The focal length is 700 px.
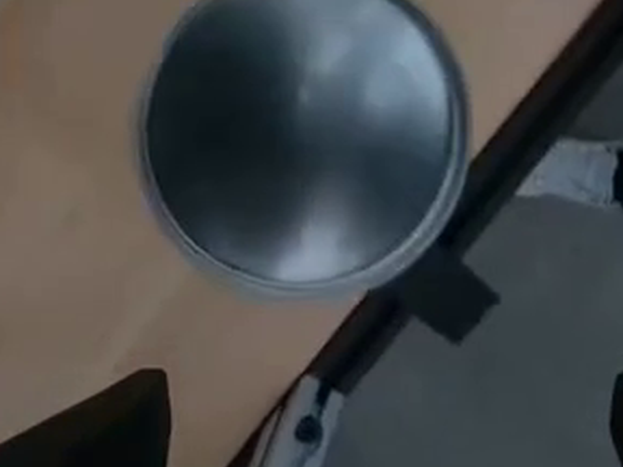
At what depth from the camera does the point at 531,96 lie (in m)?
0.249

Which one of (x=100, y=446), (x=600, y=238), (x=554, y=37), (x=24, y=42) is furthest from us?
(x=600, y=238)

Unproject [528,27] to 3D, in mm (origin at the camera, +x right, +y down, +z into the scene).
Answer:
(75, -70, 242)

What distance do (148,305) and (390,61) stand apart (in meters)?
0.143

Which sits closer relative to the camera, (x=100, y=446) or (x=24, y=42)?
(x=100, y=446)

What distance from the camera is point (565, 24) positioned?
0.244 meters

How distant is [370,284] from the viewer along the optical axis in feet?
0.523

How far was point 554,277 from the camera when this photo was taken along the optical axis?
1202 mm

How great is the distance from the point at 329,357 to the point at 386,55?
14.9 centimetres

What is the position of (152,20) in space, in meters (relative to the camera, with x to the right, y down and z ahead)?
(-0.049, -0.066, 0.225)

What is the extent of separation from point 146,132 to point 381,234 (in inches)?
2.13

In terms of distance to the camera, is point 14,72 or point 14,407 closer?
point 14,72

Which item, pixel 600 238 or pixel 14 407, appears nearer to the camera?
pixel 14 407

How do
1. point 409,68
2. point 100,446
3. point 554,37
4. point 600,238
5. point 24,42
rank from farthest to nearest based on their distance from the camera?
point 600,238
point 554,37
point 24,42
point 409,68
point 100,446

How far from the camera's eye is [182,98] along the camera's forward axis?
5.52 inches

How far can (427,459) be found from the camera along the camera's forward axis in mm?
1282

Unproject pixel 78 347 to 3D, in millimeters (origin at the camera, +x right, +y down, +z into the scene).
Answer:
(-83, 41, 252)

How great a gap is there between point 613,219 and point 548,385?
1.081 feet

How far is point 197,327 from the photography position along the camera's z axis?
0.256 metres

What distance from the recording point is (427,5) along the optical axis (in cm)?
23.6

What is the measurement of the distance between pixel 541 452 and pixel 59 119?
4.241ft

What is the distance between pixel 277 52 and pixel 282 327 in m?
0.138

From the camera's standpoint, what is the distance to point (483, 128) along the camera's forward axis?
0.250 metres
